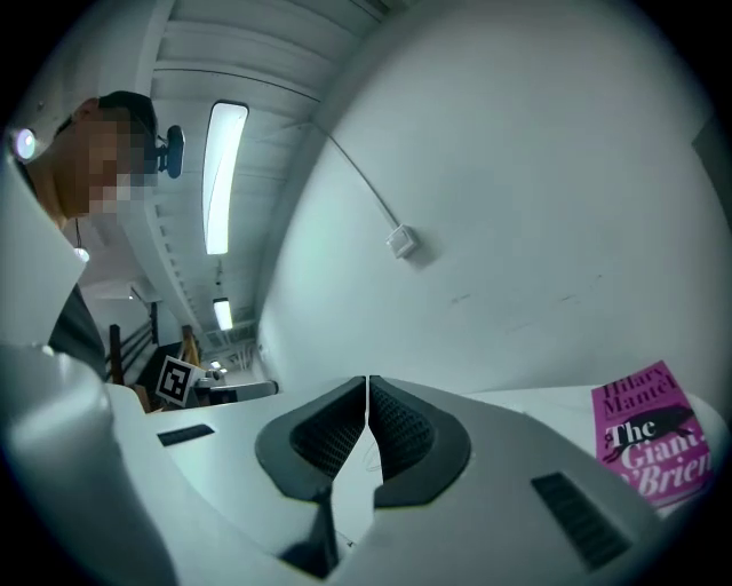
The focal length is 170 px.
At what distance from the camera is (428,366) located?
2.001ft

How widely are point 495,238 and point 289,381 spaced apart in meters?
2.53

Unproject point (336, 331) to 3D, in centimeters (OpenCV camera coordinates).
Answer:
(-18.4, 23.2, 100.7)

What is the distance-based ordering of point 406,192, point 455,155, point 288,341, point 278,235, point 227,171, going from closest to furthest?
point 455,155 → point 406,192 → point 227,171 → point 278,235 → point 288,341

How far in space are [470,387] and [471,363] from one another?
94 millimetres

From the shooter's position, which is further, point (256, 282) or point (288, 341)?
point (256, 282)

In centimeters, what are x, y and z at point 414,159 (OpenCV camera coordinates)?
(16.5, -46.9, 51.2)

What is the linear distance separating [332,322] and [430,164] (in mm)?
924

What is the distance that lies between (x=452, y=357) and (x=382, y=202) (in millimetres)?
636

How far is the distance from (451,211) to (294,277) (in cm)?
122.1

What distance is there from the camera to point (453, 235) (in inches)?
18.98

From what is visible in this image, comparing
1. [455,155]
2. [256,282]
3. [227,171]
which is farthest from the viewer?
[256,282]

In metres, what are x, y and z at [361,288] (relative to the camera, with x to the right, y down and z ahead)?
(-0.027, -0.016, 0.801)

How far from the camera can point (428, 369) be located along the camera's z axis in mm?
609

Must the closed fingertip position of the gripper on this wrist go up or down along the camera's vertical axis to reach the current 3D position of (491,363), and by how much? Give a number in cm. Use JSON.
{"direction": "down", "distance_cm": 16.6}

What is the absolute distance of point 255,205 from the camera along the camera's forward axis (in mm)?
1352

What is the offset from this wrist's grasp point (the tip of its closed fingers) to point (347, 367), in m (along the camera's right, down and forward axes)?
(-0.118, 0.405, 0.890)

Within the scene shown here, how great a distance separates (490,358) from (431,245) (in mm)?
405

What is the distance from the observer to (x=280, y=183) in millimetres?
1300

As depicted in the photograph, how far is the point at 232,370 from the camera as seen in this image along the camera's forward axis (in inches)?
142.69

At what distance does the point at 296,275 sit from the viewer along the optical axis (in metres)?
1.30

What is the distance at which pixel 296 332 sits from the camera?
1.48 meters

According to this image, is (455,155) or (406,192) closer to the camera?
(455,155)

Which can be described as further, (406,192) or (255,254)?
(255,254)

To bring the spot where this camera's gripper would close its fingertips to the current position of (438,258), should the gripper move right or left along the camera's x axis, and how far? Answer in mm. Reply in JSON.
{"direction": "right", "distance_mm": 235}

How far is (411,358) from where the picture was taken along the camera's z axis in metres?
0.66

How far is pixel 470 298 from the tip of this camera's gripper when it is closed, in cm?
48.9
